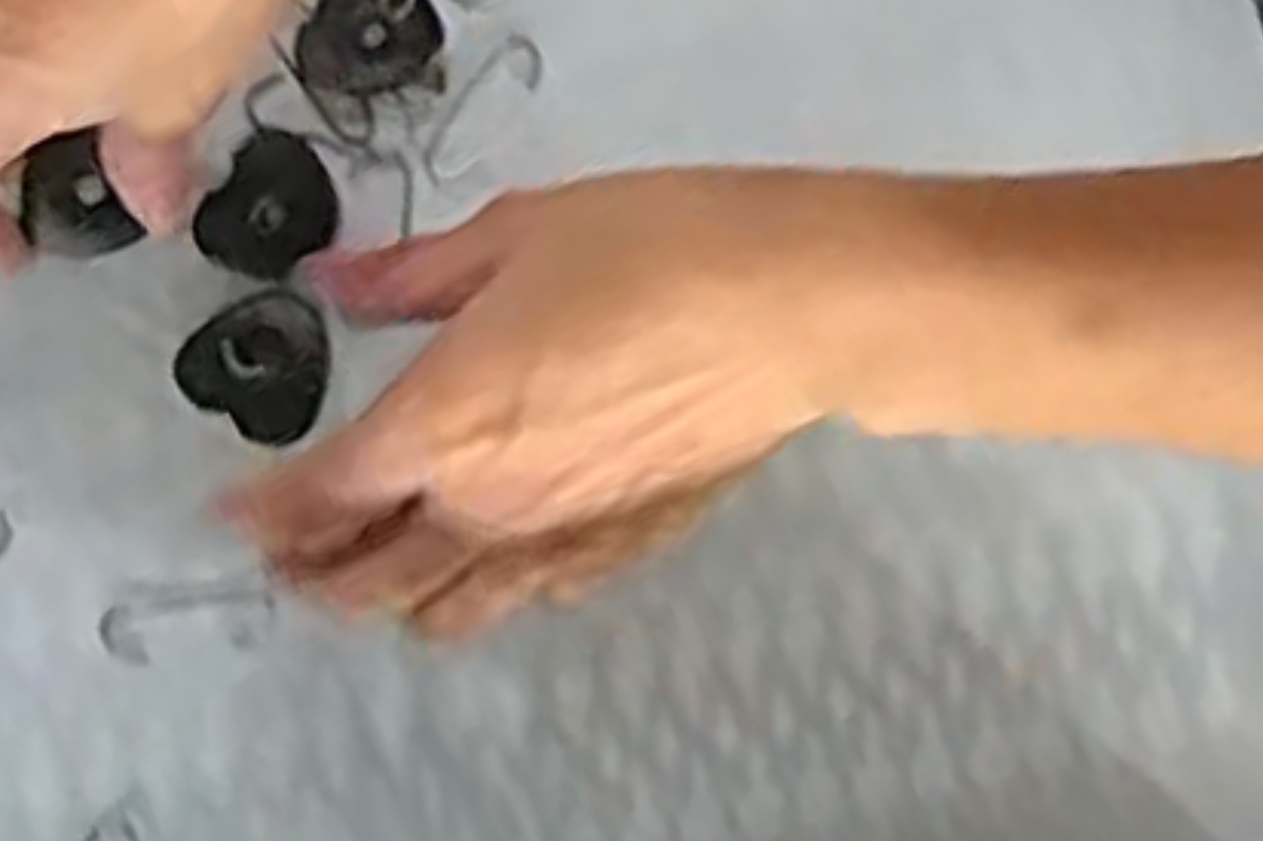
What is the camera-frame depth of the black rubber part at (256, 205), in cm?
47.1
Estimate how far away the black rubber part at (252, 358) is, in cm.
46.3
